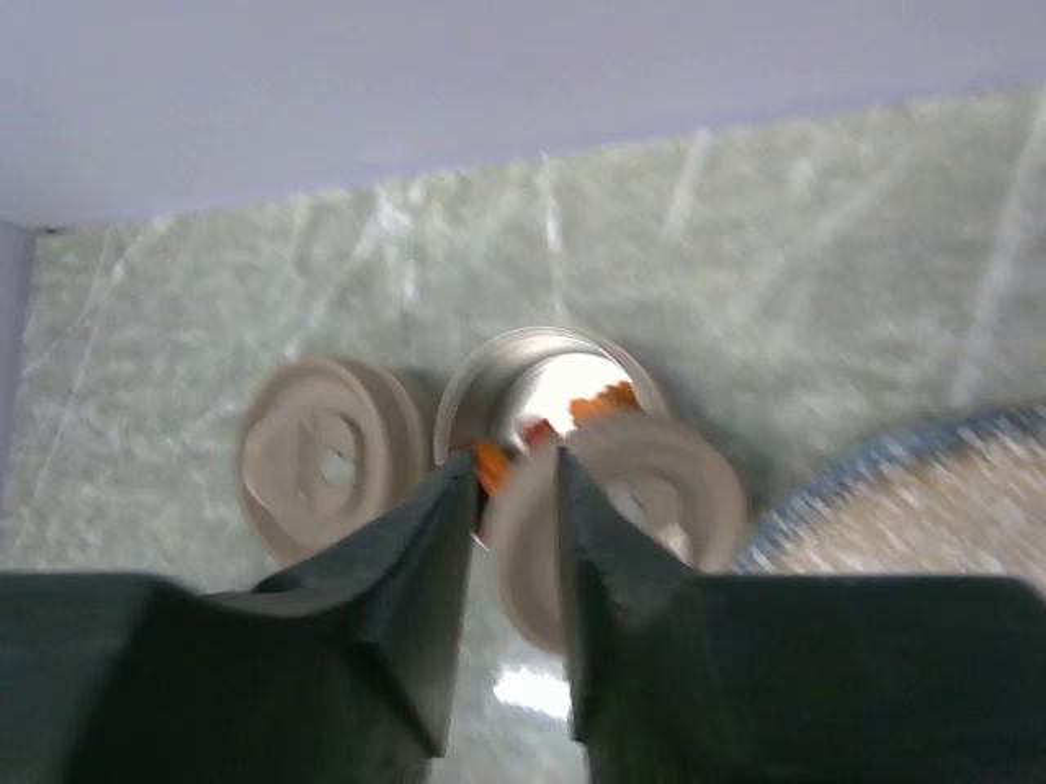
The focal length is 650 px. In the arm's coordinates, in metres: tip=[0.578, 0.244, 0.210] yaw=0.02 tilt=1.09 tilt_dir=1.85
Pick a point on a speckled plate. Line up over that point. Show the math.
Speckled plate: at (909, 453)
Going straight down, the gripper lands at: (664, 477)
Error right in the picture ≈ 0.091 m
Error up in the picture ≈ 0.011 m
Picture right, in the arm's axes = (cos(yaw), sin(yaw)) = (cos(0.02), sin(0.02)) = (1.000, 0.020)
Picture up, in the arm's axes = (-sin(yaw), cos(yaw)) = (-0.020, 1.000)
Move = error right · picture right + error up · picture up = 0.091 · (1.000, 0.020) + 0.011 · (-0.020, 1.000) = (0.091, 0.013) m
Goal = tip + move = (0.578, 0.244) + (0.091, 0.013) = (0.669, 0.257) m
Length of the move = √(0.091² + 0.013²) = 0.092 m
Lined up before the move (within 0.02 m)? 0.092 ≥ 0.02, so no
